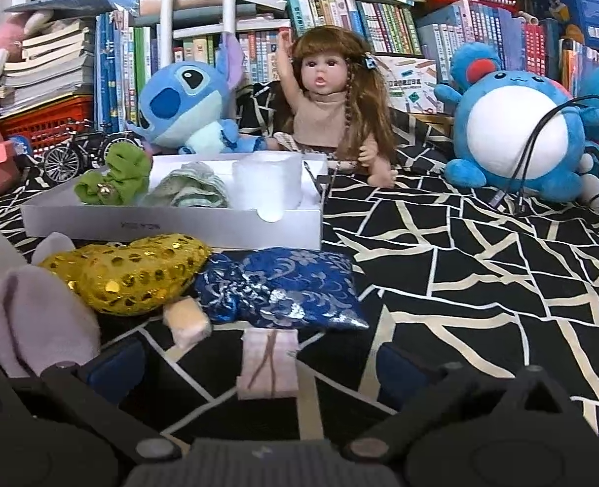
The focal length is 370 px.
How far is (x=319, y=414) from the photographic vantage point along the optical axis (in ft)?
0.474

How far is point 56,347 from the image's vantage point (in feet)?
0.432

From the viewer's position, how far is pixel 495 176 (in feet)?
1.468

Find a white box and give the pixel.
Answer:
(168, 228)

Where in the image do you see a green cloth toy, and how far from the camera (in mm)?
[118,176], 306 mm

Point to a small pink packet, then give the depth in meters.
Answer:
[268,368], 0.158 meters

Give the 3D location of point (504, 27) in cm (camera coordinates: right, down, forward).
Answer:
(39.8, -40.6, 53.0)

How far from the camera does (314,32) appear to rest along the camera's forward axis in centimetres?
44.6

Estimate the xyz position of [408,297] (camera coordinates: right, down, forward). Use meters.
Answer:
(0.070, 0.034, 0.226)

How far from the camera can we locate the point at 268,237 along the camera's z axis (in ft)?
0.909

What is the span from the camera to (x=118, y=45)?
1.673 ft

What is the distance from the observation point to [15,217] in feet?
1.168

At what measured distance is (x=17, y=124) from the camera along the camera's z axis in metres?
0.514

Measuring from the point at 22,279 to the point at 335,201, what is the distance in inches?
12.49

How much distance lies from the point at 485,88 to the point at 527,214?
0.193 m

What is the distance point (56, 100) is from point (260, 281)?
569 mm

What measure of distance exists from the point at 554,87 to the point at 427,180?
24.7 cm

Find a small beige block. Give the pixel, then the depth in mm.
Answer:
(186, 327), 177 mm

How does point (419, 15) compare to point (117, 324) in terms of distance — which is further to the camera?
point (419, 15)

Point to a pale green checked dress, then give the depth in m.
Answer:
(189, 191), 0.298 m

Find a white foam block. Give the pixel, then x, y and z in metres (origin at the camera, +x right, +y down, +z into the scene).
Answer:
[265,181], at (-0.029, -0.053, 0.311)

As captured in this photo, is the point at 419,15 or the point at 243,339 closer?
the point at 243,339

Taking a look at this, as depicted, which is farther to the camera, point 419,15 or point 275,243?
point 419,15
